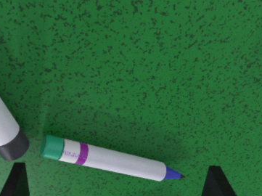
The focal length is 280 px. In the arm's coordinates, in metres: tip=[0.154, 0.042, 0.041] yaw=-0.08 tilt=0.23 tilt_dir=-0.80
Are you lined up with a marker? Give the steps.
Marker: pixel (104, 159)
Spot straight below the gripper: (112, 167)
Error right in the picture ≈ -0.004 m
Error up in the picture ≈ 0.006 m
Picture right, in the arm's axes = (cos(yaw), sin(yaw)) = (cos(-0.08), sin(-0.08)) = (0.997, -0.080)
Picture up, in the arm's axes = (-sin(yaw), cos(yaw)) = (0.080, 0.997)
Move = error right × picture right + error up × picture up = -0.004 × (0.997, -0.080) + 0.006 × (0.080, 0.997) = (-0.004, 0.006) m
New position = tip + move = (0.154, 0.042) + (-0.004, 0.006) = (0.150, 0.048) m
Distance to move = √((-0.004)² + 0.006²) = 0.007 m
Lined up (within 0.02 m)? 0.007 < 0.02, so yes
